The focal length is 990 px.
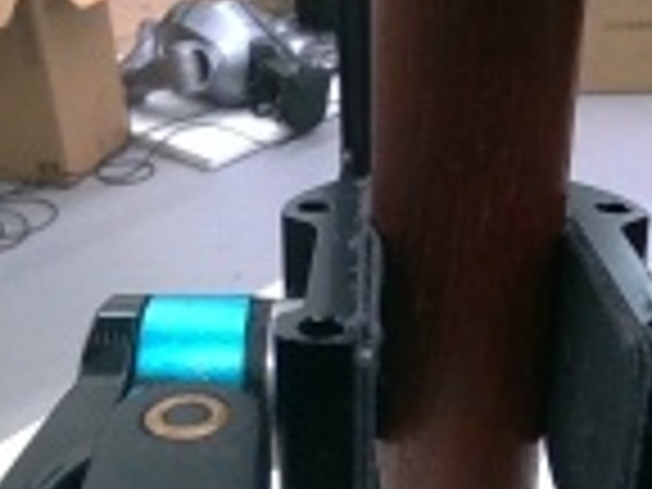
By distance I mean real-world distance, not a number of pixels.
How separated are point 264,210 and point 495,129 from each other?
2.108 m

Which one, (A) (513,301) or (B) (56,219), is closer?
(A) (513,301)

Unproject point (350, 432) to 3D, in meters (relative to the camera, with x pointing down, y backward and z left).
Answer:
(0.015, -0.079, -0.002)

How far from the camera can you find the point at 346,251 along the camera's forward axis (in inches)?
3.73

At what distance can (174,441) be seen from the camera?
0.070 m

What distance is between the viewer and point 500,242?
0.306ft

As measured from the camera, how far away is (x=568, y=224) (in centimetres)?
10.0

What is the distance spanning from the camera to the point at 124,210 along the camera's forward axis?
2.225m

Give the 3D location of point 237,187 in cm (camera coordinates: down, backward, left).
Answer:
(-13.3, -229.3, 20.2)

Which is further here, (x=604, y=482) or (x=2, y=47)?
(x=2, y=47)

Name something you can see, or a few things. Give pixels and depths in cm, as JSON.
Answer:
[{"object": "wooden handle", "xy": [468, 264], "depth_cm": 9.4}]

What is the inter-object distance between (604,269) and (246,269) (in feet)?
6.208

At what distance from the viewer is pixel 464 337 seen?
9.5 centimetres

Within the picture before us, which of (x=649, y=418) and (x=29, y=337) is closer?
(x=649, y=418)

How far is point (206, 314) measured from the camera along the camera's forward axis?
0.092m

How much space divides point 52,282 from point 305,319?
1954mm

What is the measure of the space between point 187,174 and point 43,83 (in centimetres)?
39.1

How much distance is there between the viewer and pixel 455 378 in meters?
0.097
